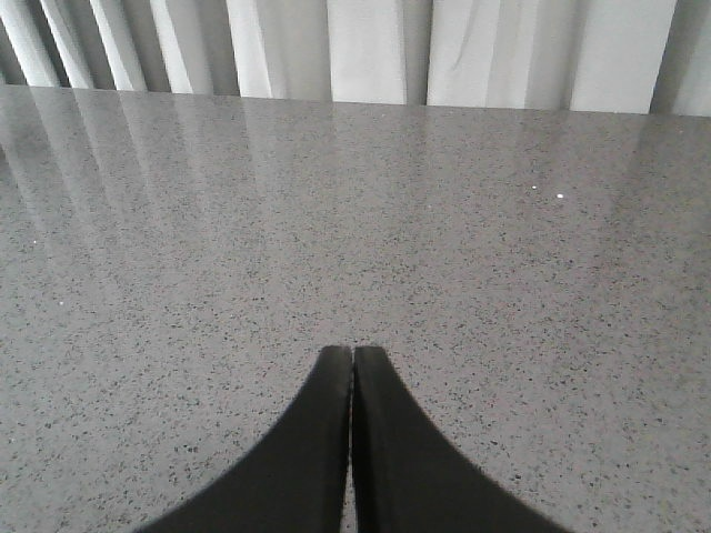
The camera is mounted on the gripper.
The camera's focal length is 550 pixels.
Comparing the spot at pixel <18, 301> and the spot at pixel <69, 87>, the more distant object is the spot at pixel <69, 87>.
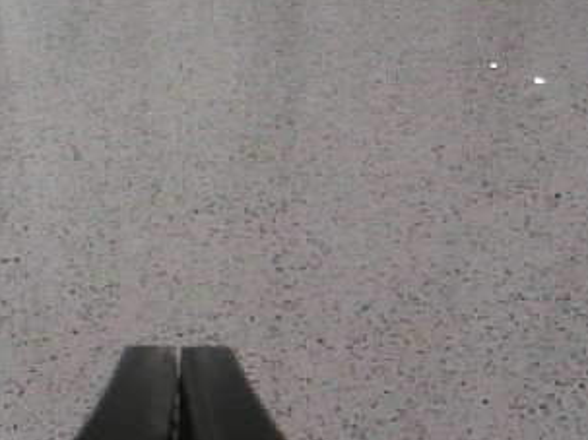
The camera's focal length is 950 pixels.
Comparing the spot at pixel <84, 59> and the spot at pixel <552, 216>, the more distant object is the spot at pixel <84, 59>.
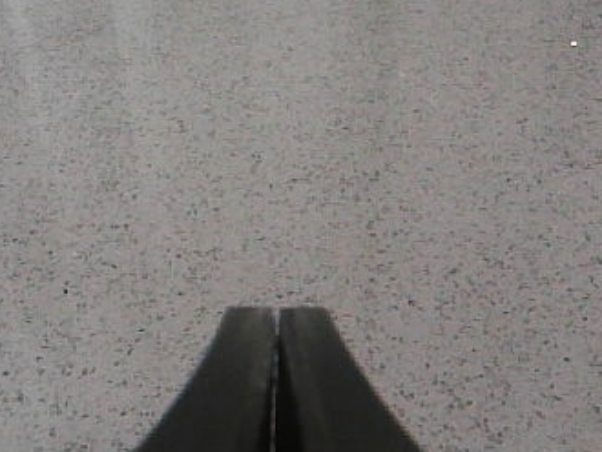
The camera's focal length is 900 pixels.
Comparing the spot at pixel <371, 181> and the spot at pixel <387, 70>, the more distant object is the spot at pixel <387, 70>.
